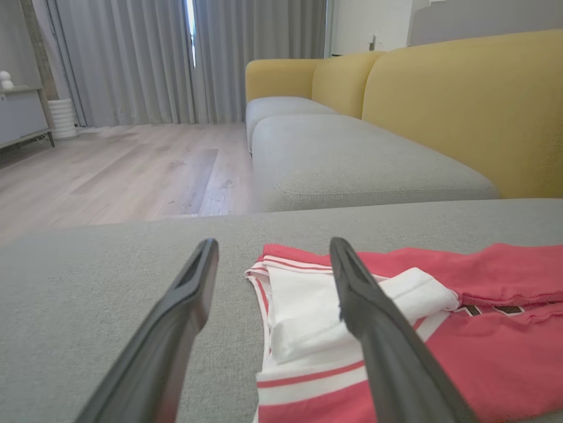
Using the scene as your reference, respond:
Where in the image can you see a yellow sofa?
[484, 106]

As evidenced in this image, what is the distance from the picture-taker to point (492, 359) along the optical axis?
177 mm

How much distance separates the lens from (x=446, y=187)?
0.650m

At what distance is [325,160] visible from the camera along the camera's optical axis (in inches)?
28.72

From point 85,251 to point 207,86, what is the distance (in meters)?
3.412

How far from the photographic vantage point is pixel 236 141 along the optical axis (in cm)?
254.7

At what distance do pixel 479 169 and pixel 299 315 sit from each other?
2.648 ft

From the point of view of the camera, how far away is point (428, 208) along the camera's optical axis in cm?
45.1

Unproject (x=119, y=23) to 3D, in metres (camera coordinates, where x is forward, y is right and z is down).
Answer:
(2.986, -1.711, -1.998)

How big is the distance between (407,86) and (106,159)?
1.995m

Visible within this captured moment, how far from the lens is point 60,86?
118.08 inches

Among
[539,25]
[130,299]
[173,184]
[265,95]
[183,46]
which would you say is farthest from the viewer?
[183,46]

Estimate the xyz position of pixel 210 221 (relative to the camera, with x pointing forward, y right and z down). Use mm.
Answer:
(420, -104, 14)

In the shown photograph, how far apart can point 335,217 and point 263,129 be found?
3.066 feet

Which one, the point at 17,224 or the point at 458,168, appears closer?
the point at 458,168

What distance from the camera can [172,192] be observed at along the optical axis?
1.477 m

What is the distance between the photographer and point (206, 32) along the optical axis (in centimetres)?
311.8

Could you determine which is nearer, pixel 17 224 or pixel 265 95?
pixel 17 224
